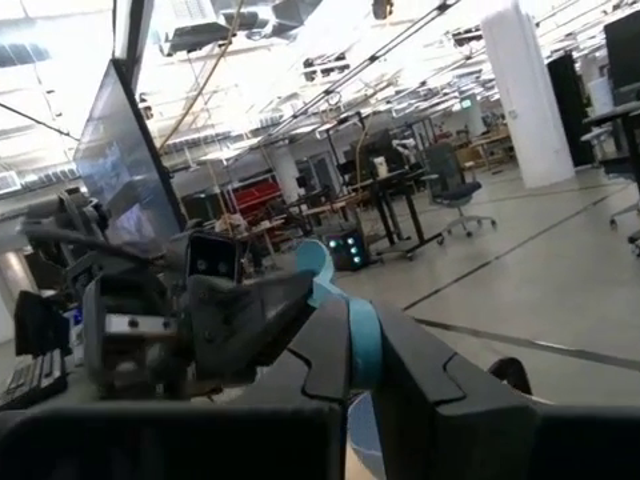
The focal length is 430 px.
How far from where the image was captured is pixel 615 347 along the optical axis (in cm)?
208.0

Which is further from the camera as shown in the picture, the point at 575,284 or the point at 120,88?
the point at 575,284

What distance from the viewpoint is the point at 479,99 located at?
612.8 centimetres

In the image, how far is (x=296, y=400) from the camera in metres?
0.058

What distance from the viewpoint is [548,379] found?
202.2 centimetres

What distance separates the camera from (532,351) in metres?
2.305

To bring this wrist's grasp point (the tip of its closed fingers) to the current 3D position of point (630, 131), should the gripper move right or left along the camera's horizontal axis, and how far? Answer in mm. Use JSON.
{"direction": "right", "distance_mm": 2046}

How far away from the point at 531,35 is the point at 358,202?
2.991m

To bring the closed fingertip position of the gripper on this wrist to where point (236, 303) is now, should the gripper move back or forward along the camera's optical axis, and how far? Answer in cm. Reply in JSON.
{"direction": "forward", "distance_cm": 15.1}

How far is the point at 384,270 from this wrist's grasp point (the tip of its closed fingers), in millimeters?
4713

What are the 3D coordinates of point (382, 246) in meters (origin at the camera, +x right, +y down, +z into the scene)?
(0.767, 0.074, 5.393)

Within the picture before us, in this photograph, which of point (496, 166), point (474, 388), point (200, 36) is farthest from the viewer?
point (496, 166)

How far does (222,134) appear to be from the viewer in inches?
215.76

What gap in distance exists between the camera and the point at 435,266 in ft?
14.097

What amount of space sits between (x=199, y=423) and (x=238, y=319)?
22.6 centimetres

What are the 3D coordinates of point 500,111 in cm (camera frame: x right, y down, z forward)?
(258.2, -184.1, 618.8)

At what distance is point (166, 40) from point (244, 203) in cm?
249.2

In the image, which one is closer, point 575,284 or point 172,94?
point 575,284

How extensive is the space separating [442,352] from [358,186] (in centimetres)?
489.3

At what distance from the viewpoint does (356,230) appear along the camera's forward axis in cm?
522.8

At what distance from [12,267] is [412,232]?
4780 mm

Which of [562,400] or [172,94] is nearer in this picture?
[562,400]

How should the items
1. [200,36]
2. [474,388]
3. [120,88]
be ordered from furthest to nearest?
[200,36], [120,88], [474,388]

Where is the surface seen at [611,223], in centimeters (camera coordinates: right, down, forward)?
(251.0, -14.4, 371.7)

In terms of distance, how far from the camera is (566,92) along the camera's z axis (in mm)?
5605

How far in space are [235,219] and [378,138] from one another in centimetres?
201.0

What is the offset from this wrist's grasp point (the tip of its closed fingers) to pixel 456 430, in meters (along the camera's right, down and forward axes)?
(0.006, 0.004, -0.057)
